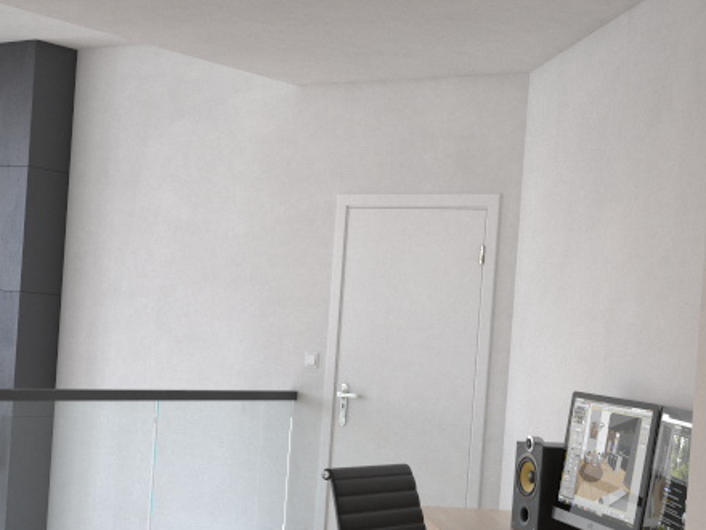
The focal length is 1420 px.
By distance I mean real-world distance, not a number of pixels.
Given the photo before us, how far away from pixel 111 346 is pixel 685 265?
4521mm

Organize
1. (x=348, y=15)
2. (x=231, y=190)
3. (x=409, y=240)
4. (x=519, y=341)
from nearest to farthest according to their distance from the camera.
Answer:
(x=348, y=15) < (x=519, y=341) < (x=409, y=240) < (x=231, y=190)

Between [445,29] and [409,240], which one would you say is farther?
[409,240]

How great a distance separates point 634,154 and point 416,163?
6.81ft

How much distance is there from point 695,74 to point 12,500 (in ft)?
10.8

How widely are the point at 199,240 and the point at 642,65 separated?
3431mm

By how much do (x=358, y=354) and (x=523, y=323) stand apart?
1068 millimetres

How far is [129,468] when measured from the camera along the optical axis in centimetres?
651

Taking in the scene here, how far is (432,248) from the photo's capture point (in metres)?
6.99

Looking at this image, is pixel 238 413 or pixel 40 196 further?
pixel 40 196

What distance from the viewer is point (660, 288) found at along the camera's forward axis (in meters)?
4.76

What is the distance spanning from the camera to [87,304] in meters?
8.45

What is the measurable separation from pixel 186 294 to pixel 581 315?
9.80 feet

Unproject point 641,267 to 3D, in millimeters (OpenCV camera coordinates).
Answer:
(1004, 10, 4965)

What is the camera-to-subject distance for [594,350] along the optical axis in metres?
5.40

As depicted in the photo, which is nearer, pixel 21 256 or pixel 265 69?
pixel 265 69

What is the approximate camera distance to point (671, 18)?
488 cm

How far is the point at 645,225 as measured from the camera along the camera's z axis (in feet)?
16.3

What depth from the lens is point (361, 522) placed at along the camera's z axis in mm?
4634

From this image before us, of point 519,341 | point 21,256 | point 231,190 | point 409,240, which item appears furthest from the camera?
point 21,256

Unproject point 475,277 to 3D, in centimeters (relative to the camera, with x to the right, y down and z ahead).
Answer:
(59, 6, 683)

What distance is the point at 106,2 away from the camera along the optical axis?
5.84 meters

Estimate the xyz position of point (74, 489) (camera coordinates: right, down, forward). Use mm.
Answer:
(-1231, 990, 6248)
